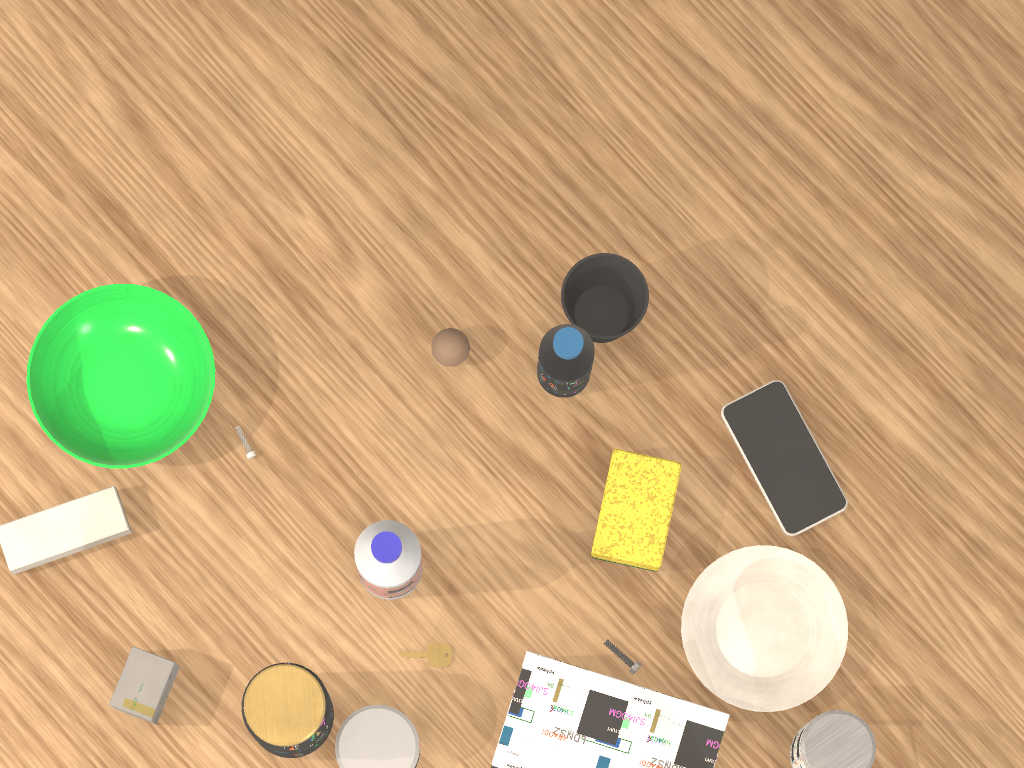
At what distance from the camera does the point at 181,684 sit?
10.331 feet

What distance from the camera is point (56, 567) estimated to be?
10.399ft

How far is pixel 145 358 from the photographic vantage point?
320.7 cm

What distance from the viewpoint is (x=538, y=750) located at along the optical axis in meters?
3.076

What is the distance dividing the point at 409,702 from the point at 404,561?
0.593ft

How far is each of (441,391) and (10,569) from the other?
0.475 metres

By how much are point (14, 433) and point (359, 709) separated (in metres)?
0.459

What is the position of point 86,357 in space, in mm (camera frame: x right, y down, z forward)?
(-439, -27, 3205)

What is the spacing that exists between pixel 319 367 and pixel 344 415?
0.186 ft

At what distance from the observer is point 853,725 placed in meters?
3.041

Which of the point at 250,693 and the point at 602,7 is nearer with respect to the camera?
the point at 250,693

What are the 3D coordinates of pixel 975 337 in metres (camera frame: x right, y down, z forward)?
(0.482, -0.048, 3.228)

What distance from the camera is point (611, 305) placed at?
322.5 cm

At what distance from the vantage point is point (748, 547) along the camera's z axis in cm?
316.3

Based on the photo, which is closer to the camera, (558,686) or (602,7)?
(558,686)

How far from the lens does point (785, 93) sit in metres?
3.275
